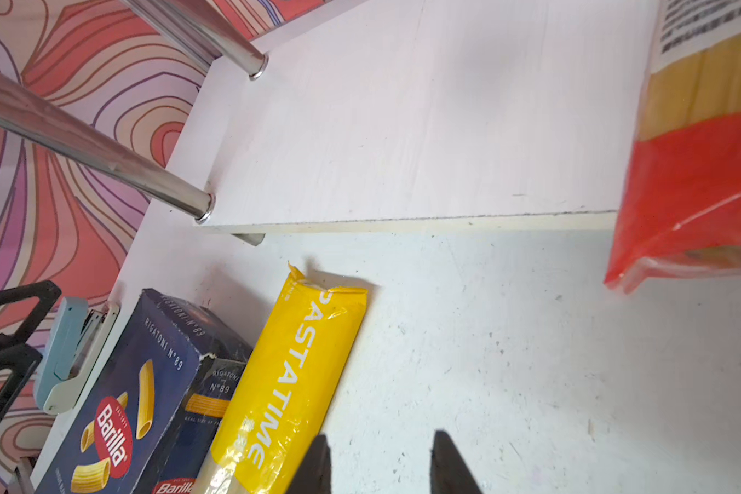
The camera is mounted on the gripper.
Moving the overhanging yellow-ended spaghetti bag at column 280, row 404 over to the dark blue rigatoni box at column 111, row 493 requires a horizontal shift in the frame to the left.
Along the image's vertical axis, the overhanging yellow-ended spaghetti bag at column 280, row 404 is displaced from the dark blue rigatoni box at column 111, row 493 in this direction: up.
